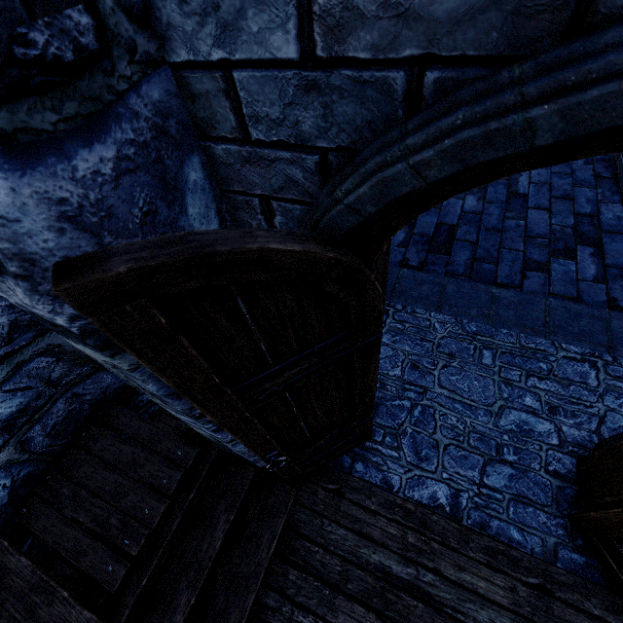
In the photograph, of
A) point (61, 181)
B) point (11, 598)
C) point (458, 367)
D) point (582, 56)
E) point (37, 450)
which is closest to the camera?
point (582, 56)

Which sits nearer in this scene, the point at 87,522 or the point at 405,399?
the point at 87,522

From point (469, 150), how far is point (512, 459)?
2.90 metres

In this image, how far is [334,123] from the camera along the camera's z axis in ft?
2.59

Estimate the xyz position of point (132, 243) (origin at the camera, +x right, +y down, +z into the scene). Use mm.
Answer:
(-395, -150, 688)

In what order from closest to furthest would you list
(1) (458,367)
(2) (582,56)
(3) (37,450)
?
(2) (582,56) → (3) (37,450) → (1) (458,367)

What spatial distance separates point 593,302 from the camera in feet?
11.2

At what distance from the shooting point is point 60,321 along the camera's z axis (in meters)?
0.85

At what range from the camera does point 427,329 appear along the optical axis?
3438mm

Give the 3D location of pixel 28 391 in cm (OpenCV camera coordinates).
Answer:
(-200, 57, 220)

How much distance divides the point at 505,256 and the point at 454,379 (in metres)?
1.93

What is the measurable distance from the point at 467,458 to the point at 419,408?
0.55 meters

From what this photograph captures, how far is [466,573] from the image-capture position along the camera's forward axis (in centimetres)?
223

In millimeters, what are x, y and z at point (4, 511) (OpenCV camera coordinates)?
(-2224, 1449, 2256)

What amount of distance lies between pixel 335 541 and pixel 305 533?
24 centimetres

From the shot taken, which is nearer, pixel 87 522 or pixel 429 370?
pixel 87 522

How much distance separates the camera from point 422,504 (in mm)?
2520

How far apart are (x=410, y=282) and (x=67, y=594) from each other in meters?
3.94

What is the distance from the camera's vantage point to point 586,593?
82.6 inches

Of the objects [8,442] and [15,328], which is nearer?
[15,328]

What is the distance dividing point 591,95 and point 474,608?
2.96 meters

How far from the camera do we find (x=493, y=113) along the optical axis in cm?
56

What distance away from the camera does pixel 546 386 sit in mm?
2920
